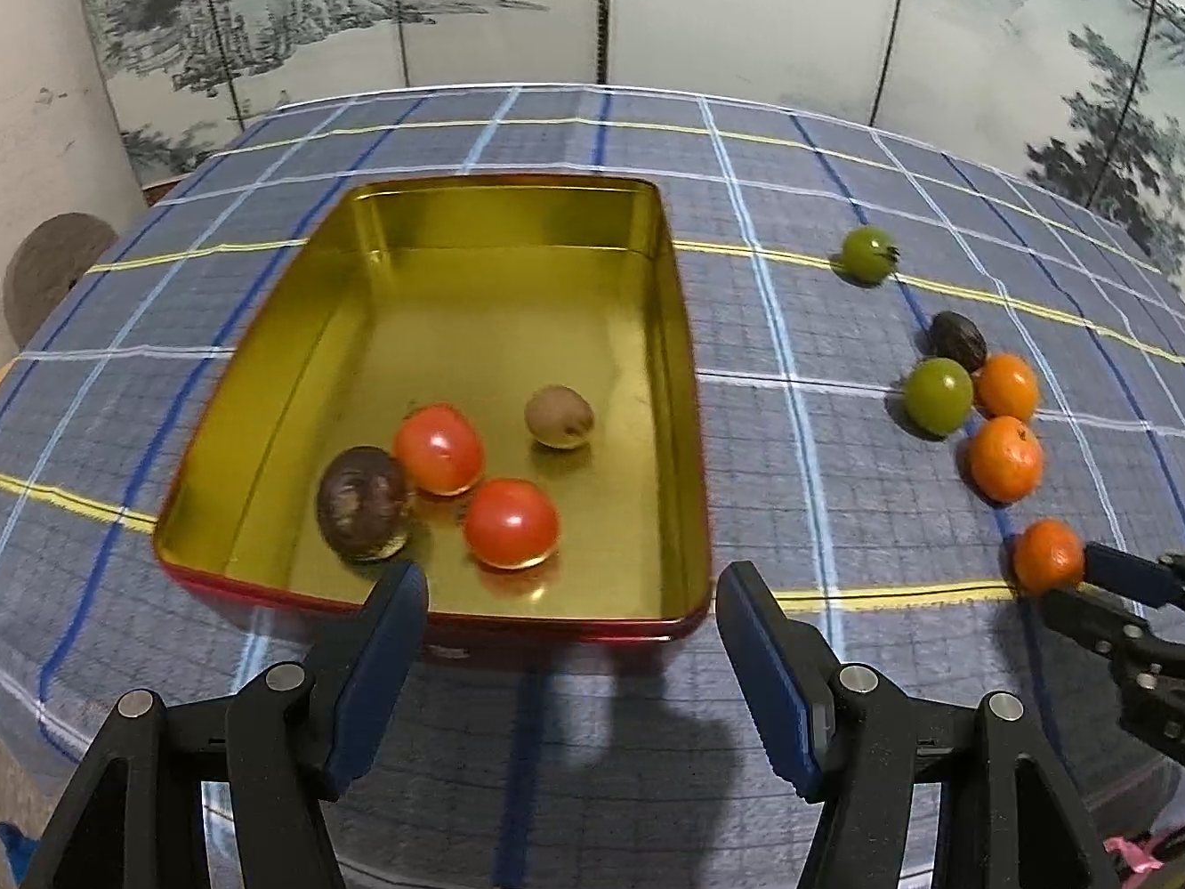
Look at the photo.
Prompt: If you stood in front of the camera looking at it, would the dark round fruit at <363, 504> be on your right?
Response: Yes.

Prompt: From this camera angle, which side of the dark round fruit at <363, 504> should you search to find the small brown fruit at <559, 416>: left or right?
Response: Right.

